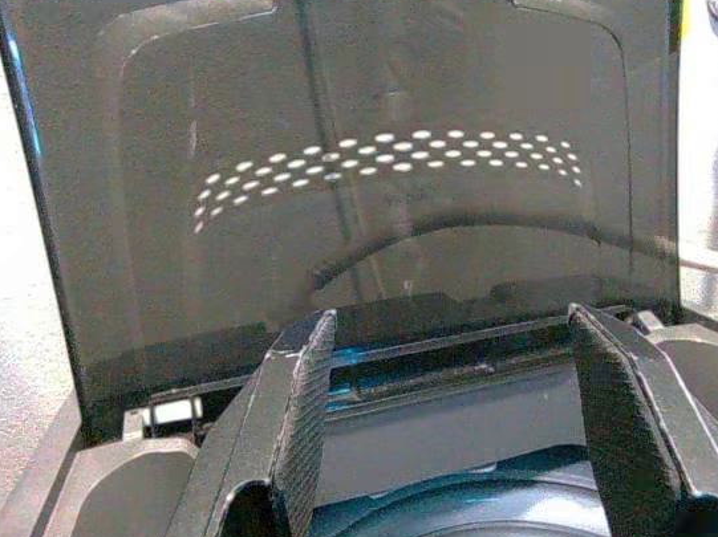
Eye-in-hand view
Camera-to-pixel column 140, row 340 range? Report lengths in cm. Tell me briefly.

Around 32.8cm.

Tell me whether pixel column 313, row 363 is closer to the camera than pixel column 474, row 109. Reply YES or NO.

YES

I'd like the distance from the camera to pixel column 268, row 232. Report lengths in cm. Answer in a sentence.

The camera is 34.0cm from pixel column 268, row 232.

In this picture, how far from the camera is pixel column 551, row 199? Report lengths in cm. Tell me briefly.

38.4cm, roughly.

